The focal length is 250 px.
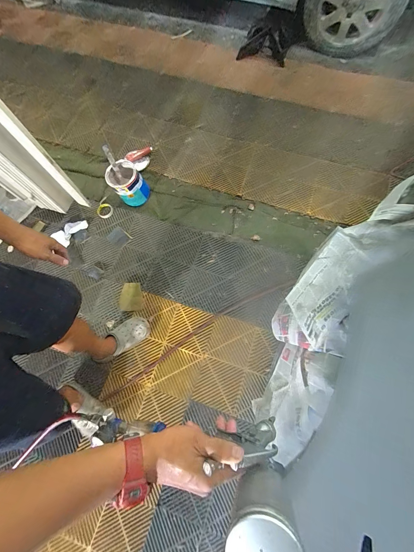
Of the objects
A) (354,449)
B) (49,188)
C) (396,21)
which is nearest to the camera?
(354,449)

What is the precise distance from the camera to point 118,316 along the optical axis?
1252 millimetres

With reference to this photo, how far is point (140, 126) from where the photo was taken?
60.79 inches

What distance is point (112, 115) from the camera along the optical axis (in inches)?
60.32

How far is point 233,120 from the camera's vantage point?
1.590 meters

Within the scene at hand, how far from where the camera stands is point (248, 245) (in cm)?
134.3

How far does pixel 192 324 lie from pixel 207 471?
90.4 centimetres

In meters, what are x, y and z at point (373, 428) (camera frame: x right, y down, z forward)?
(0.350, 0.318, 0.549)

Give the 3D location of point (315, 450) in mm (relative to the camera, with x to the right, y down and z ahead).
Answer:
(248, 394, 598)

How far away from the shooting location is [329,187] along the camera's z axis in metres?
1.420

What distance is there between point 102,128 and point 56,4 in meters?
1.241

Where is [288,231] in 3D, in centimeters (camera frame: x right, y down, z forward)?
(45.0, -25.2, 135.6)

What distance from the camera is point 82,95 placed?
5.147 feet

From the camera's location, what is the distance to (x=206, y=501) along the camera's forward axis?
3.474 ft

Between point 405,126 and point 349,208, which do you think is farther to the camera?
point 405,126

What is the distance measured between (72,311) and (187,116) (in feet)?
4.760

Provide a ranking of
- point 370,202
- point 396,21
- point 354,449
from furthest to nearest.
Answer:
point 396,21, point 370,202, point 354,449

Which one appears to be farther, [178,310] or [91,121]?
[91,121]

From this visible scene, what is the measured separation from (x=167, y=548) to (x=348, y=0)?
9.668 feet

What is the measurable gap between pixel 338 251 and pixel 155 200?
1.009 m

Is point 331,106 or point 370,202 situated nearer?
point 370,202

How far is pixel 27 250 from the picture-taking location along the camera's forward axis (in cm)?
53.6

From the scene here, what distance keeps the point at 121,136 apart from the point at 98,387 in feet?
4.682
